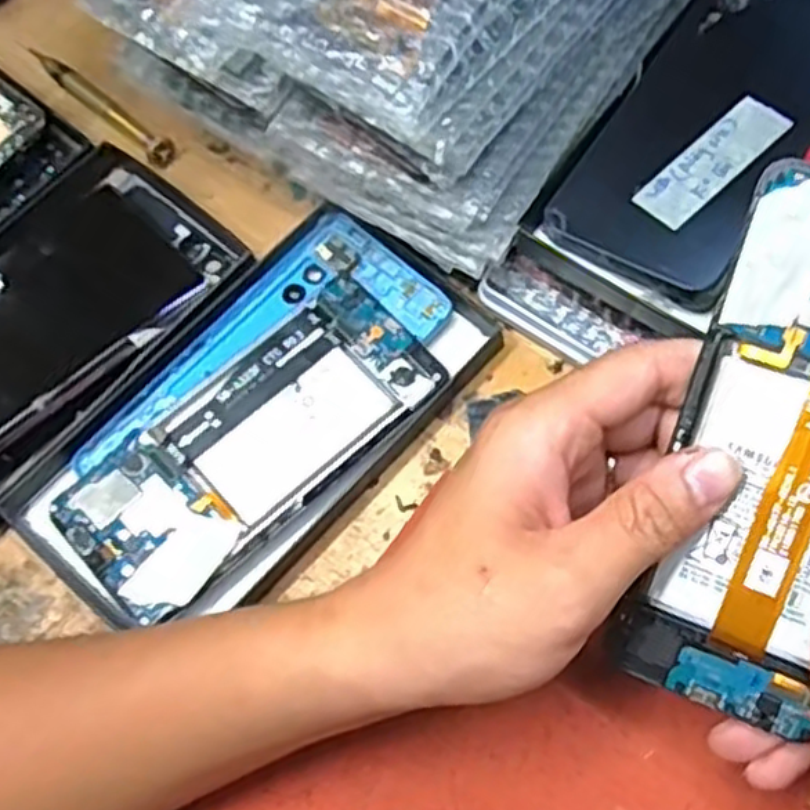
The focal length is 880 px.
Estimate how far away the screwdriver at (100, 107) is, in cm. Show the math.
Opposite edges: (28, 49), (176, 158)
True span across the view ≈ 8.8 cm
Span in the image = √((176 − 28)² + (158 − 49)²) = 184 px
Depth = focal length × true span ÷ span in the image = 880 × 8.8 ÷ 184 = 42.1 cm
